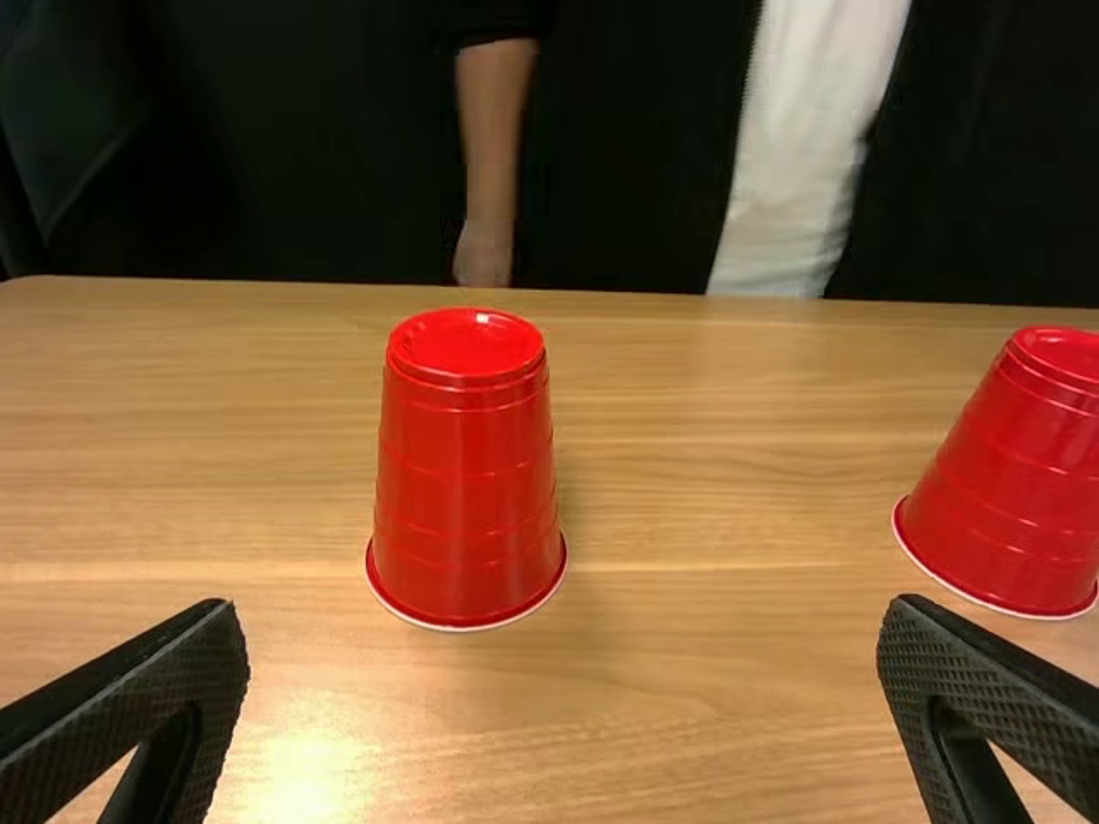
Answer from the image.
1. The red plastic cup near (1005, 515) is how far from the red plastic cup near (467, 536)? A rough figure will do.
My estimate is 24 centimetres.
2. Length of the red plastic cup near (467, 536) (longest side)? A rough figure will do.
Probably 14 centimetres.
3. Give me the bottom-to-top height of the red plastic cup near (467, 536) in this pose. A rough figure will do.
Its top is 11 centimetres up.
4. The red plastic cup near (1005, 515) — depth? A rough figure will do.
30 centimetres.
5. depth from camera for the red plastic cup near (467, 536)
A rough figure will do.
It's 27 centimetres away.
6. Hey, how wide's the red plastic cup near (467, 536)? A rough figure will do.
roughly 7 centimetres
